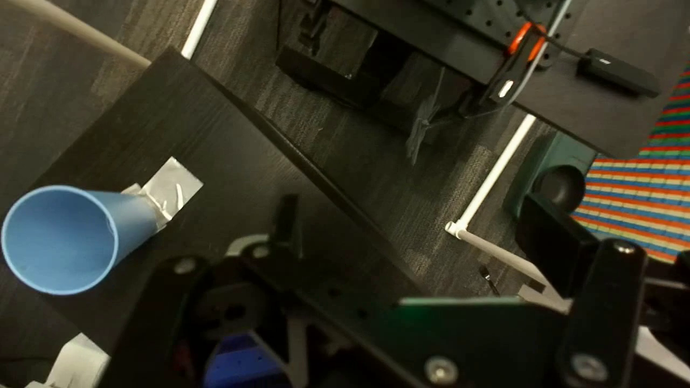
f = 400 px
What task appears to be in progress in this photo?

Possibly handling a cup

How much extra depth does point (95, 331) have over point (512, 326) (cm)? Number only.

37.0

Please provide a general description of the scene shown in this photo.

A light blue cup is positioned over a dark surface at the left, with a shiny silver piece beside it. Black mechanical parts with visible screws occupy the foreground, and white poles cross the view above a dark wood-look floor. A colorful striped fabric is visible at the right.

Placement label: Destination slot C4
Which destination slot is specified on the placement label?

The specified destination slot is C4.

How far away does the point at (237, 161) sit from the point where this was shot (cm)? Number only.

45.3

